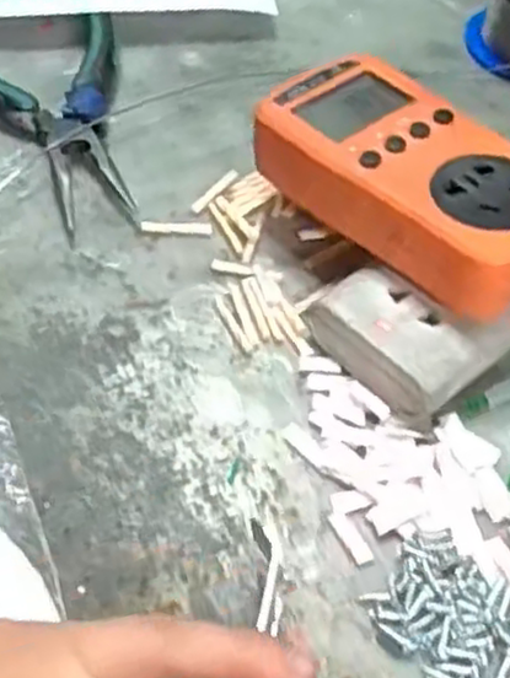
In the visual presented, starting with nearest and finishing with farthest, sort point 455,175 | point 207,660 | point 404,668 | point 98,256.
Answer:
1. point 207,660
2. point 404,668
3. point 455,175
4. point 98,256

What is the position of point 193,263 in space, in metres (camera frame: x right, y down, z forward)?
(-0.027, -0.032, 0.366)

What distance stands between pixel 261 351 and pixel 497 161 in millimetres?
116

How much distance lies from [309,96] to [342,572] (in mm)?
189

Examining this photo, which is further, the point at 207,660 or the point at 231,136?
the point at 231,136

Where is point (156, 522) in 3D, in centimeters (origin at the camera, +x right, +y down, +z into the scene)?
(-3.4, 6.4, 29.5)

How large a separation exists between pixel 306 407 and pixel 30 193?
161 millimetres

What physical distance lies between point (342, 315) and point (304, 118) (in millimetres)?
82

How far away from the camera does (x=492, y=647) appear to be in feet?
0.893

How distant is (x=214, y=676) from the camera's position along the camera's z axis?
0.194 meters

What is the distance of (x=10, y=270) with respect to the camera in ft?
1.165

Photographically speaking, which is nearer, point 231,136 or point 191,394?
point 191,394

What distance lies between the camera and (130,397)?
0.323 m

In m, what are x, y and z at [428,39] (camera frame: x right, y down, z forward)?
(0.096, -0.165, 0.472)

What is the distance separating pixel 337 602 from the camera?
11.08 inches

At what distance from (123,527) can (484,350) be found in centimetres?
14.7

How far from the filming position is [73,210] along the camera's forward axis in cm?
37.4

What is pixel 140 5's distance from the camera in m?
0.444

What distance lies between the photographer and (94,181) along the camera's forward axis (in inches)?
15.12

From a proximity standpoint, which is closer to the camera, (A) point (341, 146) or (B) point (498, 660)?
(B) point (498, 660)

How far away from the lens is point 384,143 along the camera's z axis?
327 mm

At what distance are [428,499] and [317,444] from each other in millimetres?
44

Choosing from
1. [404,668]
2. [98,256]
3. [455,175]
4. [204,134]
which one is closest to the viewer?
[404,668]
